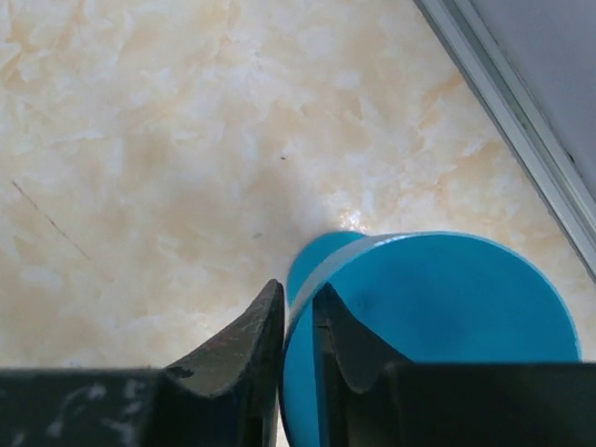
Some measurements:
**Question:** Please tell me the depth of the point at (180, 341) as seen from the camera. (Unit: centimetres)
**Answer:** about 27.6 cm

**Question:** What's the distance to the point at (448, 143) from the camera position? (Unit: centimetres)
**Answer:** about 28.5 cm

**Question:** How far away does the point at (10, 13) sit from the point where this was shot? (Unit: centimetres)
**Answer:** about 27.2 cm

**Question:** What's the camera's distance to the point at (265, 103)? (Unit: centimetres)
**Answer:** about 27.9 cm

